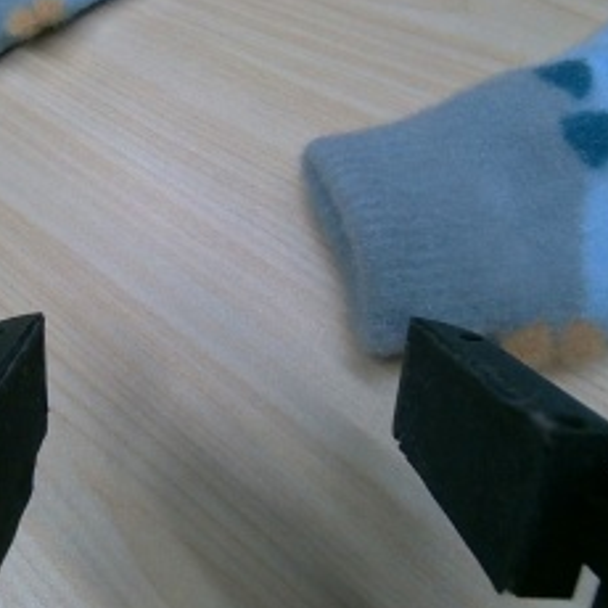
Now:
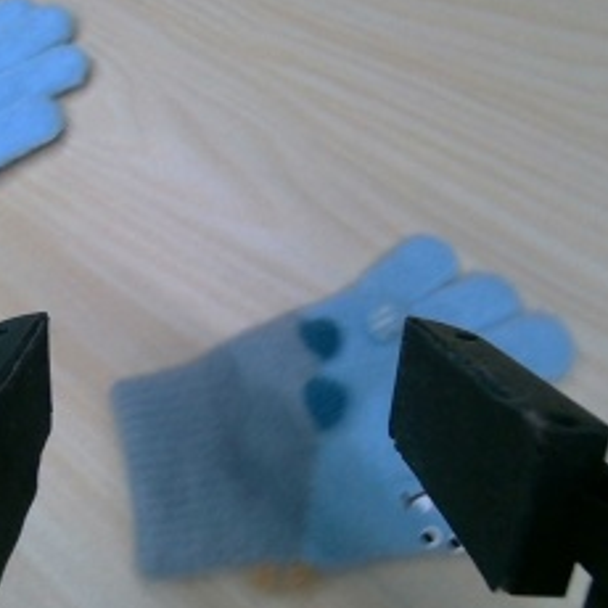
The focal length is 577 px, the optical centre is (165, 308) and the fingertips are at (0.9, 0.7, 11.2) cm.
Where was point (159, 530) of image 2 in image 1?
[398, 278]
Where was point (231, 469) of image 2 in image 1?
[477, 215]
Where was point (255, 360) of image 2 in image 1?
[485, 108]
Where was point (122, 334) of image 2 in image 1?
[298, 120]
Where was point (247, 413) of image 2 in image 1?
[487, 156]
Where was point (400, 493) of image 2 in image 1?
out of view
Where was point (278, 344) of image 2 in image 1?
[513, 94]
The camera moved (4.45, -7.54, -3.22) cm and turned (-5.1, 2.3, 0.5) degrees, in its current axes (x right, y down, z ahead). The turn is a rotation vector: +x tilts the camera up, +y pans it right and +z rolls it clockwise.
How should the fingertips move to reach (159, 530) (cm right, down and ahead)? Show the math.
Match in image 1: (398, 278)
Lens distortion: small
Corrected for the turn = (398, 278) rotated by (5.1, -2.3, -0.5) degrees = (373, 225)
Shift in y = 225 - 530 = -305 px
Pixels from centre = 225 - 308 = -83 px
Depth = (focal length × move down - pixels from centre × move ahead) / shift = (577 × (-7.54) - (-83) × (-3.22)) / (-305) = (-4350.58 - 267.26) / (-305) = -4617.84 / (-305) = 15.1 cm
Right of the camera = (x - centre x) × depth / focal length = (159 - 165) × 15.1 / 577 = -0.2 cm
Down from the camera = (y - centre y) × depth / focal length = (530 - 308) × 15.1 / 577 = 5.8 cm
From the fingertips = (right, down, depth) - fingertips = (-0.2, 5.8, 15.1) - (0.9, 0.7, 11.2) = (-1.1, 5.1, 3.9) cm
Between the fingers? no
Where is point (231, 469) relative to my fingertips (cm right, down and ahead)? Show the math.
Match in image 1: (477, 215)
Lens distortion: small
Corrected for the turn = (477, 215) rotated by (5.1, -2.3, -0.5) degrees = (452, 161)
Shift in y = 161 - 469 = -308 px
Pixels from centre = 161 - 308 = -147 px
Depth = (focal length × move down - pixels from centre × move ahead) / shift = (577 × (-7.54) - (-147) × (-3.22)) / (-308) = (-4350.58 - 473.34) / (-308) = -4823.92 / (-308) = 15.7 cm
Right of the camera = (x - centre x) × depth / focal length = (231 - 165) × 15.7 / 577 = 1.8 cm
Down from the camera = (y - centre y) × depth / focal length = (469 - 308) × 15.7 / 577 = 4.4 cm
From the fingertips = (right, down, depth) - fingertips = (1.8, 4.4, 15.7) - (0.9, 0.7, 11.2) = (0.9, 3.7, 4.5) cm
Between the fingers? no
